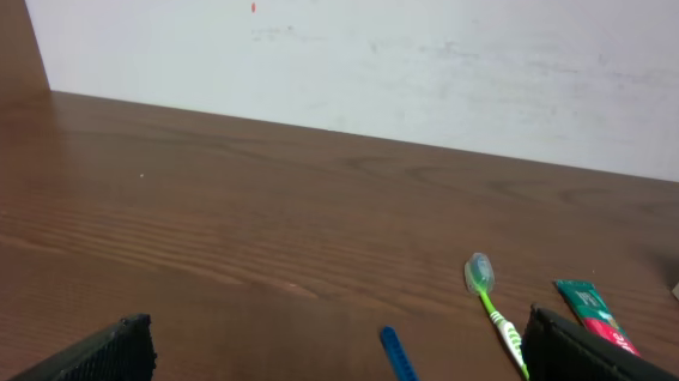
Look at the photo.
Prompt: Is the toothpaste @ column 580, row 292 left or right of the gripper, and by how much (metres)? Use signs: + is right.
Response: 0.221

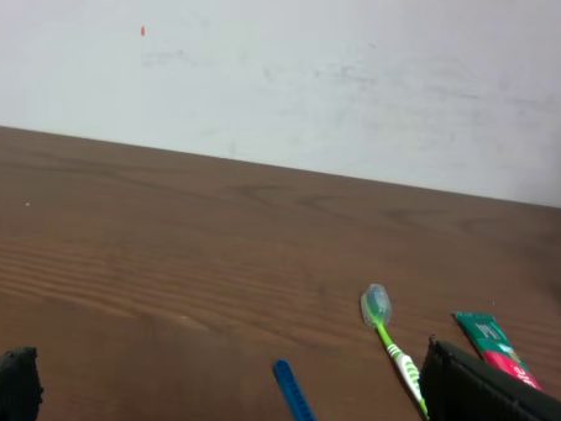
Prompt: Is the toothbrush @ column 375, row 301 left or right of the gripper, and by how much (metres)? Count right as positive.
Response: 0.130

